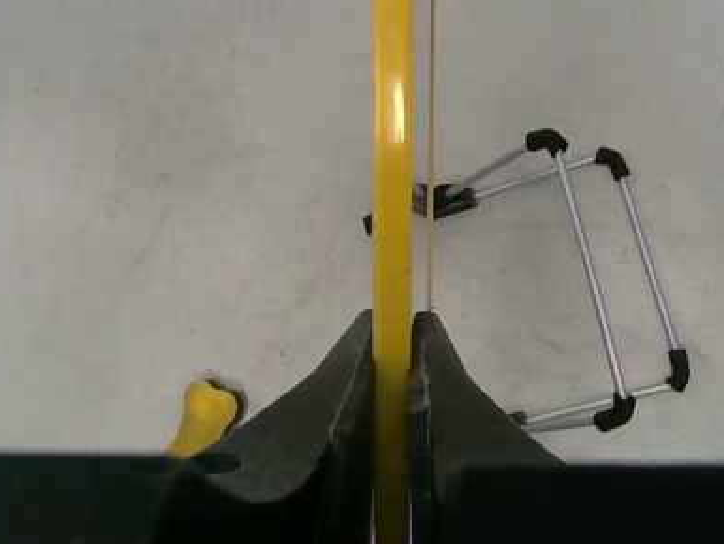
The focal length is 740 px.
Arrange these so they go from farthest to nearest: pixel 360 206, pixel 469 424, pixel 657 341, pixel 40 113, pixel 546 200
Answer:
pixel 40 113 > pixel 360 206 > pixel 546 200 > pixel 657 341 > pixel 469 424

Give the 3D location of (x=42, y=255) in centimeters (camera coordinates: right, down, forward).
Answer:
(-24.4, -1.4, 58.8)

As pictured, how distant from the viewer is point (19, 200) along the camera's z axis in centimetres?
59.9

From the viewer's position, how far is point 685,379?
0.43 meters

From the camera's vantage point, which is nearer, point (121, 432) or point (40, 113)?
point (121, 432)

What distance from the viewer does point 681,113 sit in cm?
45.0

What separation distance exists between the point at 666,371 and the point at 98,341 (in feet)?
1.31

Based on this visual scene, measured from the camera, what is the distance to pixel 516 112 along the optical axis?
0.48 metres

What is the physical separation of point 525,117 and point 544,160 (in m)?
0.03

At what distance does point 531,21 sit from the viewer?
48.6 centimetres

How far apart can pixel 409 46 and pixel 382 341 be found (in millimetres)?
45

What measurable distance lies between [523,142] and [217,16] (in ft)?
0.84

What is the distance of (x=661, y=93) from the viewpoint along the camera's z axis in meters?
0.46

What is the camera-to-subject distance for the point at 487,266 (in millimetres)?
480

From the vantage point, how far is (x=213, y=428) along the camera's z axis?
0.51m

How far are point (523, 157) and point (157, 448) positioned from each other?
32.8 cm

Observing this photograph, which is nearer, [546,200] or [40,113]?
[546,200]

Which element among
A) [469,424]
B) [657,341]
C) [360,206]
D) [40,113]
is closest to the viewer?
[469,424]

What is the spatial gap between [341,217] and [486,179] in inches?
4.08

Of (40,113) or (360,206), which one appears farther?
(40,113)

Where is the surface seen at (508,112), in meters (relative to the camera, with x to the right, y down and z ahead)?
(0.099, -0.108, 0.485)

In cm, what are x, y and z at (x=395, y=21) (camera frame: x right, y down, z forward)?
(0.5, -3.7, 10.9)

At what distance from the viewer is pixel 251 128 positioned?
54.3 cm
